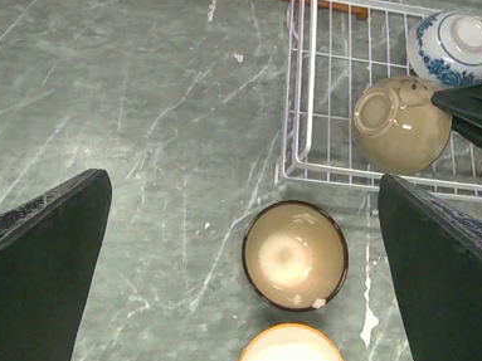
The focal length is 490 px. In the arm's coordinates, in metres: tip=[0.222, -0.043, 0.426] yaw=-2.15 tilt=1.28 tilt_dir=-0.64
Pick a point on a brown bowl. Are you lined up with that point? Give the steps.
Brown bowl: at (293, 244)
Going straight down, the gripper lands at: (175, 290)
Offset right in the image ~ 0.128 m
Offset up in the image ~ 0.051 m
Image right, in the arm's axes = (cos(yaw), sin(yaw)) = (cos(-2.15), sin(-2.15)) = (-0.547, -0.837)
Image up, in the arm's axes = (-sin(yaw), cos(yaw)) = (0.837, -0.547)
Move = offset right * image right + offset up * image up = 0.128 * (-0.547, -0.837) + 0.051 * (0.837, -0.547) = (-0.027, -0.135) m
Goal = tip + move = (0.222, -0.043) + (-0.027, -0.135) = (0.195, -0.178) m
Distance to move = sqrt((-0.027)**2 + (-0.135)**2) = 0.138 m
Lined up (within 0.02 m)? 0.138 >= 0.02, so no
